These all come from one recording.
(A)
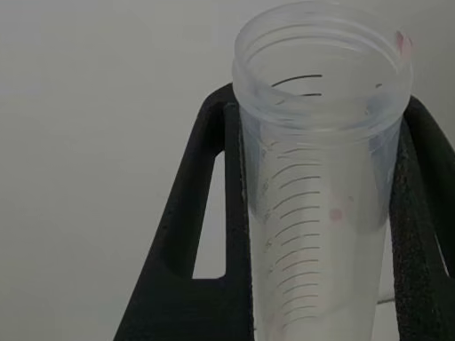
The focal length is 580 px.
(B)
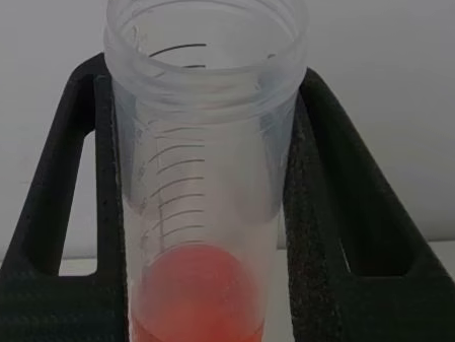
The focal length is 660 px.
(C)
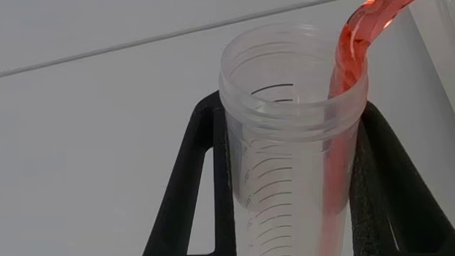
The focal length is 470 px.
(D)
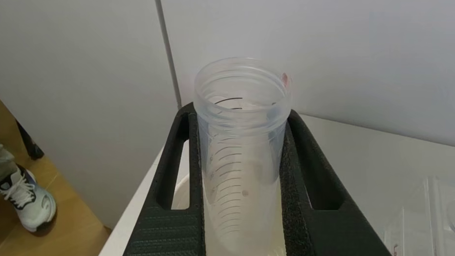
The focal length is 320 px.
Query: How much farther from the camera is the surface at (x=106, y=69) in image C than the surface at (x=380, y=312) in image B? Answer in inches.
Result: 12.8 inches
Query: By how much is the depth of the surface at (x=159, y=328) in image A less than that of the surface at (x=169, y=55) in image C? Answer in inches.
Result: 12.9 inches
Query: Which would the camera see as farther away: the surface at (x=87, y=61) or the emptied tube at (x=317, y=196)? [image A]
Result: the surface at (x=87, y=61)
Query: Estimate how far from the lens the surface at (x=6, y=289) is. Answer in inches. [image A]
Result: about 16.8 inches
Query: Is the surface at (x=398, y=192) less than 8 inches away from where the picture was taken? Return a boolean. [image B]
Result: false
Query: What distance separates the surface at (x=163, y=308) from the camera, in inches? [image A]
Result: about 3.0 inches
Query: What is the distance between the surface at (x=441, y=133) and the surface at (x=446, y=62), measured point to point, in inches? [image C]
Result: about 2.4 inches
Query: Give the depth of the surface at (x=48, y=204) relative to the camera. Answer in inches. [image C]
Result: about 14.4 inches
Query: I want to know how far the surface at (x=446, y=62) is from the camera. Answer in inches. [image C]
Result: about 14.9 inches
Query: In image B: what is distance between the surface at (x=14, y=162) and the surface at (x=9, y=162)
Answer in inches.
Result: about 0.1 inches
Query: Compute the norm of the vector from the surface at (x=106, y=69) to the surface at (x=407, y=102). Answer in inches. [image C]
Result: about 9.9 inches
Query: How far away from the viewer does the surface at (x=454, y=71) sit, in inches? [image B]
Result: about 13.5 inches
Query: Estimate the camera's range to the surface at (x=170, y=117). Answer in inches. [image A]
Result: about 11.9 inches
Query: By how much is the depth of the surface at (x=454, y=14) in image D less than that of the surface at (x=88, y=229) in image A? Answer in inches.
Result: 5.9 inches
